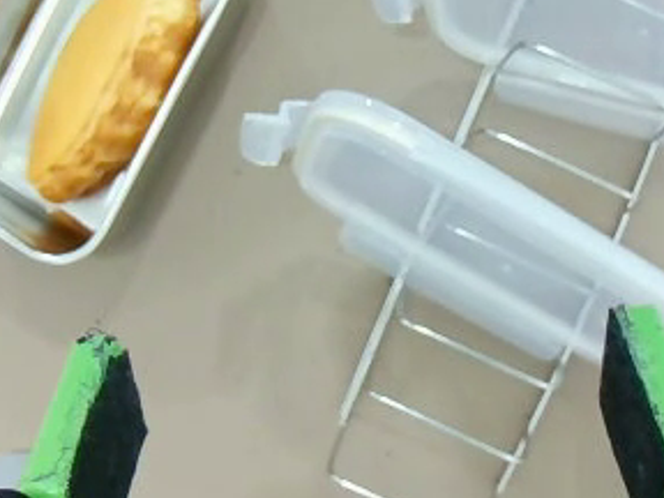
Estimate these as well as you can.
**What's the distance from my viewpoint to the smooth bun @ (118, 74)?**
roughly 0.401 m

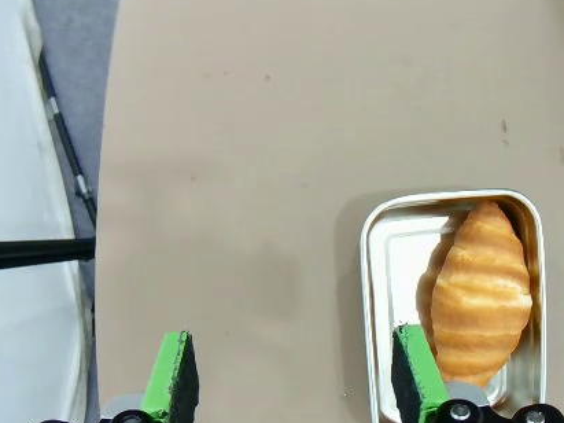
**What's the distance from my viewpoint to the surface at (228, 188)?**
roughly 0.373 m

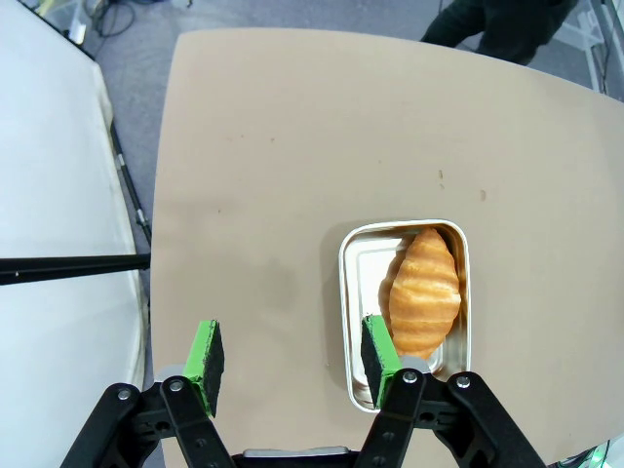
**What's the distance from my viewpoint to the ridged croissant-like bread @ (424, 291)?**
roughly 0.309 m

